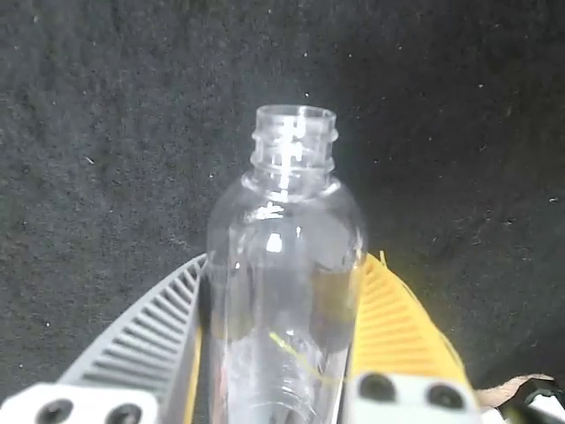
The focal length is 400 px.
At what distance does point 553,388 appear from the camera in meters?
0.199

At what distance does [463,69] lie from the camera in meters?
0.137

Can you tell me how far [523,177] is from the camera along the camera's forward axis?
153 millimetres

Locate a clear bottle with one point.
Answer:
(287, 256)

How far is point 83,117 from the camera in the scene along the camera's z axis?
14.5 centimetres

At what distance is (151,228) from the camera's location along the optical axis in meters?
0.163

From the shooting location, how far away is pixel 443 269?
0.170m

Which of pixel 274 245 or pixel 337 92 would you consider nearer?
pixel 274 245

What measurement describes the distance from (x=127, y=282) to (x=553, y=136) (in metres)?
0.177

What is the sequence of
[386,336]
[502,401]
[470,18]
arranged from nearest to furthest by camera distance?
[386,336]
[470,18]
[502,401]

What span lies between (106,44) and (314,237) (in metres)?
0.097

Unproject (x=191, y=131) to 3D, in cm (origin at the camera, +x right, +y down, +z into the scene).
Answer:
(-3.0, -2.8, 14.7)

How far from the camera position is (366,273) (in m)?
0.117

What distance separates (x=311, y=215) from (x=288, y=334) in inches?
1.22

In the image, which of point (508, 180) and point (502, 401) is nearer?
point (508, 180)

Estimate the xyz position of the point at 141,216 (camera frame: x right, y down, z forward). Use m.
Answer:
(-0.052, 0.004, 0.161)

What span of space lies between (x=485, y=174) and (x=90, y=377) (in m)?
0.145

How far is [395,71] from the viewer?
138 millimetres
